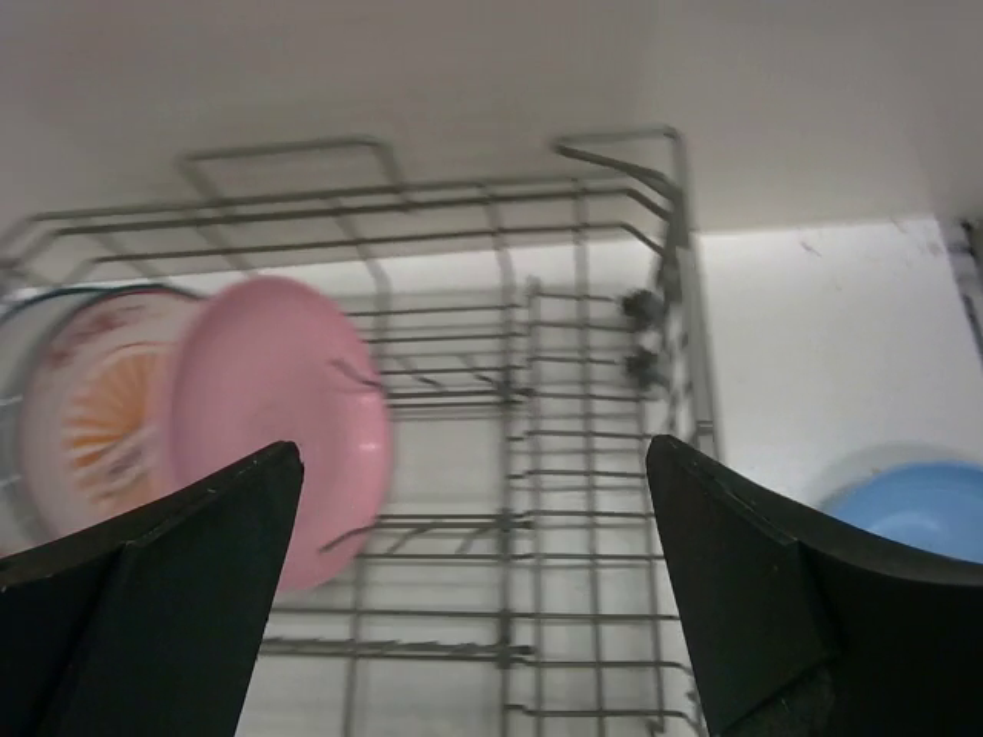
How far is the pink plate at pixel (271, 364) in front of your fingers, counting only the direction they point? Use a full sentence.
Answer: Counting only the direction the gripper points, the pink plate at pixel (271, 364) is ahead of the jaw tips by 17.3 centimetres.
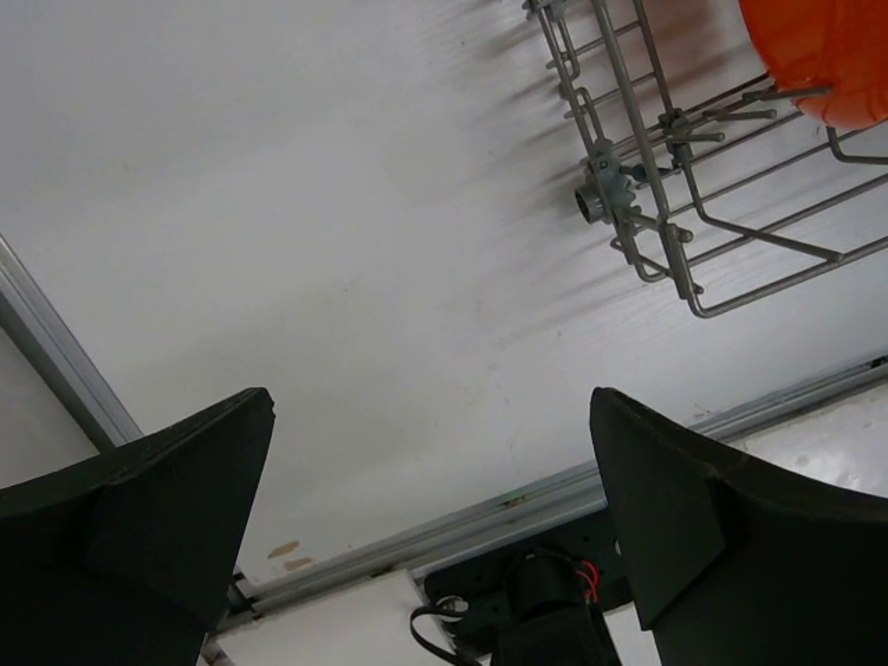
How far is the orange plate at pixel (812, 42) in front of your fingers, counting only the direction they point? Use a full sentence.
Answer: Counting only the direction the gripper points, the orange plate at pixel (812, 42) is ahead of the jaw tips by 17.3 centimetres.
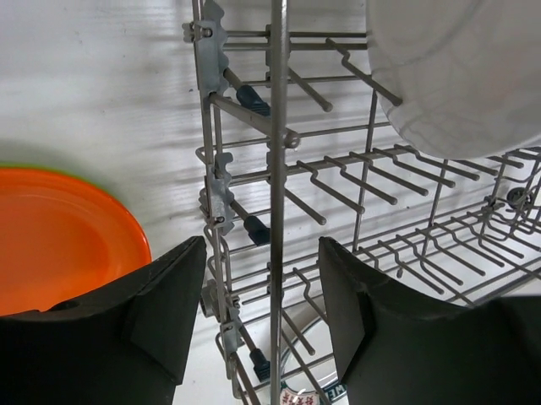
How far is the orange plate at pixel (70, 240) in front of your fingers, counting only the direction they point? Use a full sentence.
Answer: Counting only the direction the gripper points, the orange plate at pixel (70, 240) is ahead of the jaw tips by 4.7 centimetres.
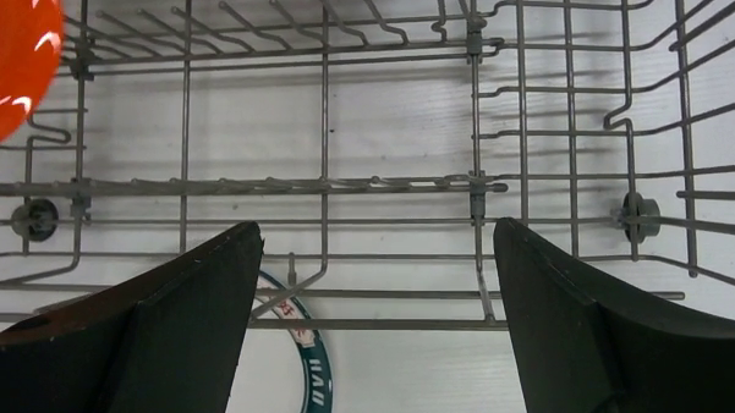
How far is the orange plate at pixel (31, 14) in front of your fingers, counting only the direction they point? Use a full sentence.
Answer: Counting only the direction the gripper points, the orange plate at pixel (31, 14) is ahead of the jaw tips by 14.0 centimetres.
